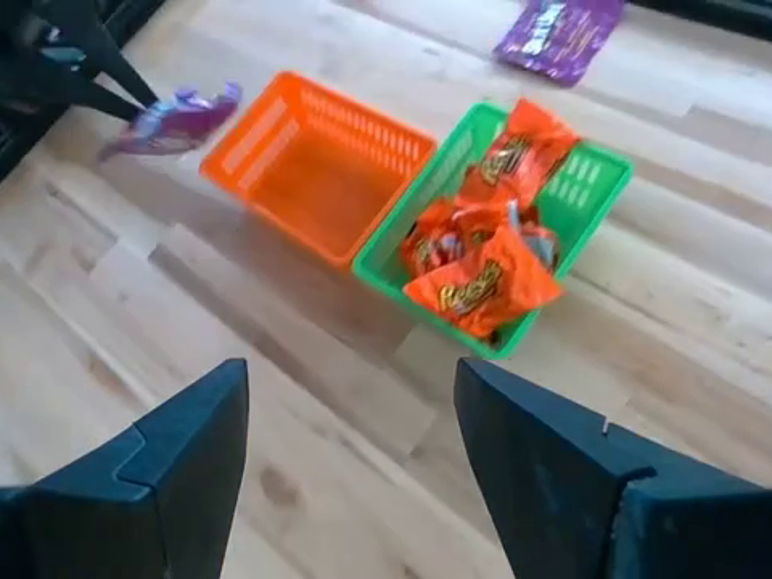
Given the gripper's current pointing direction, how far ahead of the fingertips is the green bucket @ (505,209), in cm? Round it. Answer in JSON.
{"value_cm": 22}
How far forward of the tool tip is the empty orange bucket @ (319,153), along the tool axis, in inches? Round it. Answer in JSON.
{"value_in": 15}
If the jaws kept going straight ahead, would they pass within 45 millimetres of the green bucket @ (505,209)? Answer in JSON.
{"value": false}
